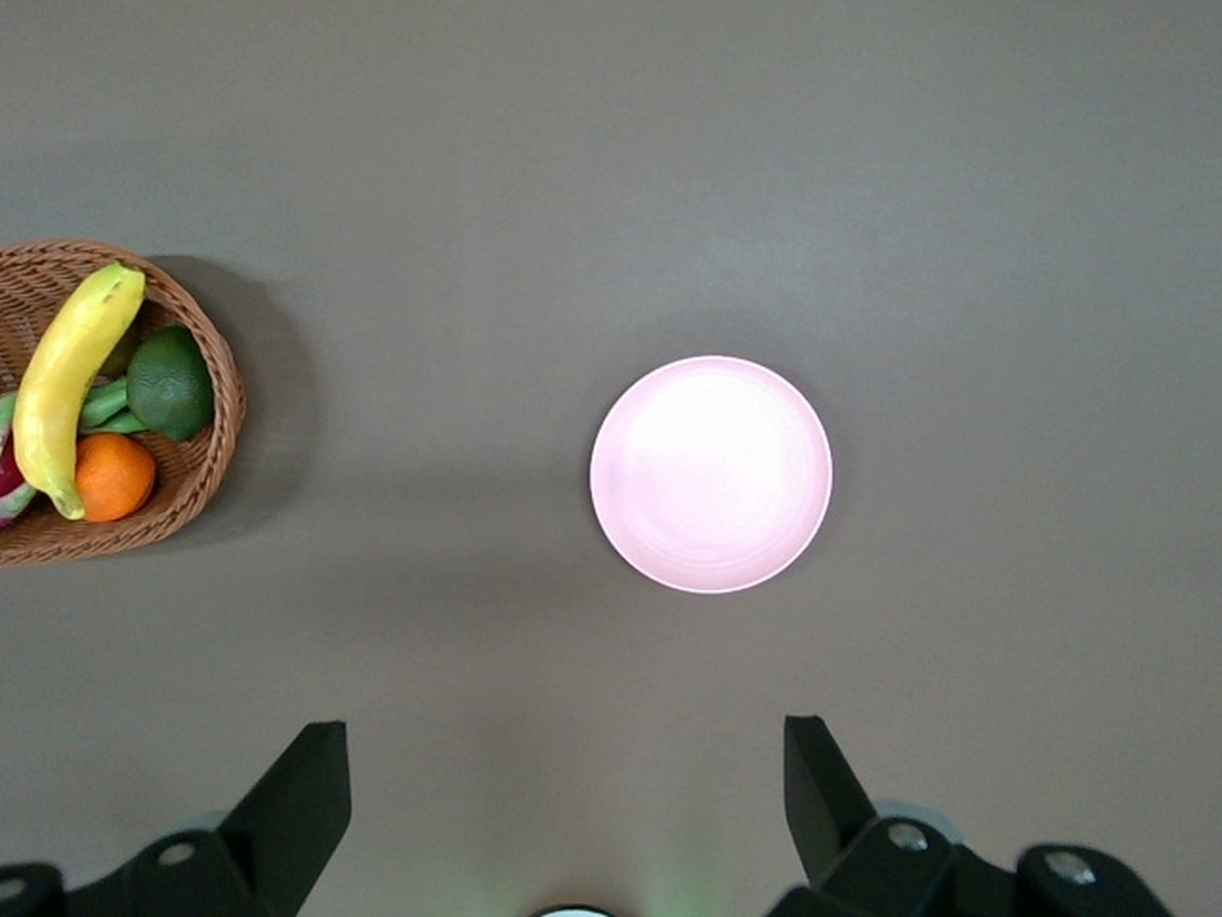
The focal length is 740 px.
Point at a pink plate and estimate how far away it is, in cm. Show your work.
Location: (711, 467)
Edge pixels: (626, 560), (796, 390)
Apparent size = sqrt((796 - 626)**2 + (560 - 390)**2) = 240 px
Physical size ~ 19.8 cm
Depth = focal length * physical size / apparent size = 740 * 19.8 / 240 = 61.0 cm
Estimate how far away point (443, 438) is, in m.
0.635
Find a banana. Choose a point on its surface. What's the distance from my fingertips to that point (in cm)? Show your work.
Where the fingertips would meet: pixel (566, 730), depth ~ 16.4 cm
Banana: pixel (100, 310), depth ~ 53.4 cm
Forward = object depth - fingertip depth = 53.4 - 16.4 = 37.0 cm
Right of the fingertips ~ -36.5 cm
Down from the fingertips ~ -17.0 cm
Straight-line distance = sqrt(forward**2 + right**2 + down**2) = sqrt(37.0**2 + (-36.5)**2 + (-17.0)**2) = 54.7 cm
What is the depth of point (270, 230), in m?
0.614
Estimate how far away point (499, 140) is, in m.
0.597
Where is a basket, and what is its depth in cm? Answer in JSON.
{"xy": [41, 272], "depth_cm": 57.2}
